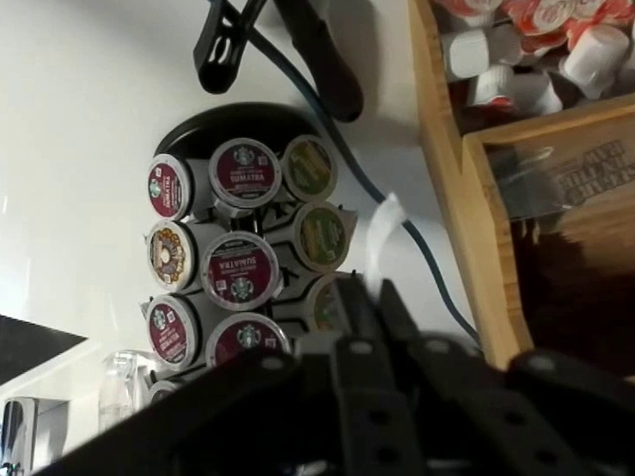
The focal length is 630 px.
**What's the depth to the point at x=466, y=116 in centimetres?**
It's 41.4 centimeters away.

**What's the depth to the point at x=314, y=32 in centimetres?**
Somewhere near 40.7 centimeters.

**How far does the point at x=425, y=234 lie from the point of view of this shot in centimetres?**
Roughly 61.5 centimeters from the viewpoint.

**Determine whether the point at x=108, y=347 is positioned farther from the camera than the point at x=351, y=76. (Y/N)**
Y.

